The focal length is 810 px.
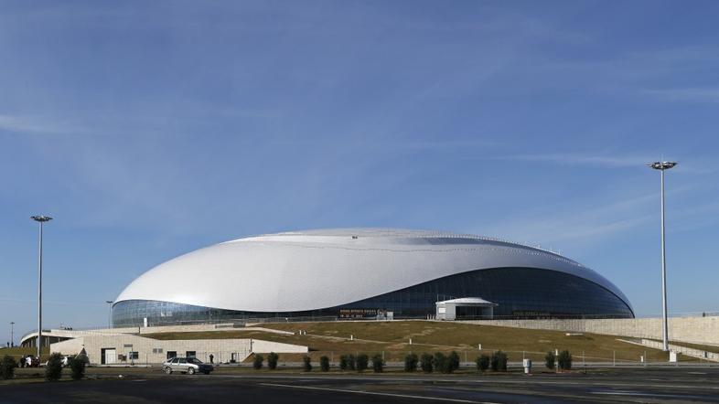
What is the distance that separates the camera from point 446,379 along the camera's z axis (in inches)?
1727

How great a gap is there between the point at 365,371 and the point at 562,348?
28.8 meters

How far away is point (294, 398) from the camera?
31.1 m

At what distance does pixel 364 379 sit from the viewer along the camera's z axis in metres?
44.4

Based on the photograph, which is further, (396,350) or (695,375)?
(396,350)

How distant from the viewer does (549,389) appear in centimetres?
3409

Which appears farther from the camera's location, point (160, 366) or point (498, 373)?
point (160, 366)

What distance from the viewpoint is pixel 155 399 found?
3195 centimetres

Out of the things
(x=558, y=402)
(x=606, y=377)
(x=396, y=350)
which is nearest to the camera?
(x=558, y=402)

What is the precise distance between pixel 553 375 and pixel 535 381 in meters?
7.08

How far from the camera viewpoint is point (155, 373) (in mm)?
60656

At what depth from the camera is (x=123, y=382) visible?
45.9 m

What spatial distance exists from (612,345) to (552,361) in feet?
95.9

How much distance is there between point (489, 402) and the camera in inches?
1085

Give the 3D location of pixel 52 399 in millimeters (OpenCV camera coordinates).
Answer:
(-12746, 8225, 33438)

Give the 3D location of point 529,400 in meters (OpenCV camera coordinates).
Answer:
(6.02, 7.06, 28.56)

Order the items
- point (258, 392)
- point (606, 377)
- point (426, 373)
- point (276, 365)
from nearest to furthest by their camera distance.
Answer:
point (258, 392) → point (606, 377) → point (426, 373) → point (276, 365)

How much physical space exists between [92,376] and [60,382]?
24.7 ft

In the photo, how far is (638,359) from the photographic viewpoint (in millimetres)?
69250

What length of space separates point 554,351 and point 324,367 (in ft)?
88.9

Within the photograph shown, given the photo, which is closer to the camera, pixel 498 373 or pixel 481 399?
pixel 481 399

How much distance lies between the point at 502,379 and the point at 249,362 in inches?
1535

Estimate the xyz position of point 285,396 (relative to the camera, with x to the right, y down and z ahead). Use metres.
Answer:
(-2.97, 7.83, 32.44)
